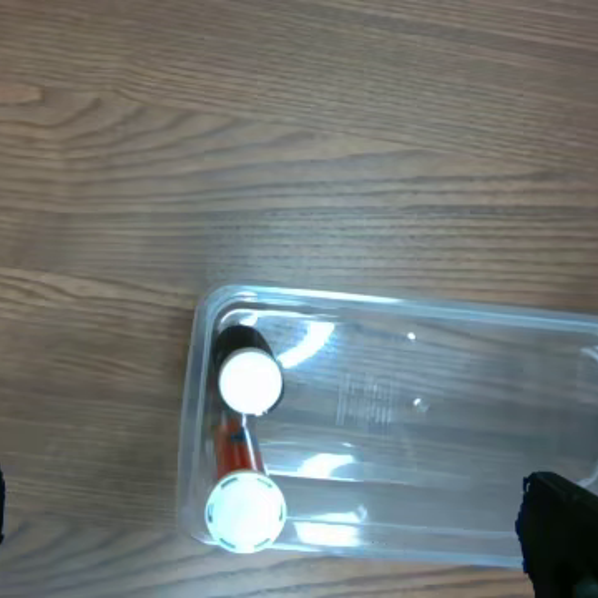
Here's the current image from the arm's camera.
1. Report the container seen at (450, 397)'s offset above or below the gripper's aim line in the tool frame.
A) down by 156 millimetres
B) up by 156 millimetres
A)
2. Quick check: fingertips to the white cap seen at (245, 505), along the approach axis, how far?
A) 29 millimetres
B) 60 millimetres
B)
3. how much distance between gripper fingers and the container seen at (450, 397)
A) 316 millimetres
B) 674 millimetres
A)
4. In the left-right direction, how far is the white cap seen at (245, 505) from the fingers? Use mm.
left by 4 millimetres
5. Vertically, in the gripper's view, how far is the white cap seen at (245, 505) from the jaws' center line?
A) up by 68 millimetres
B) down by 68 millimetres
B)
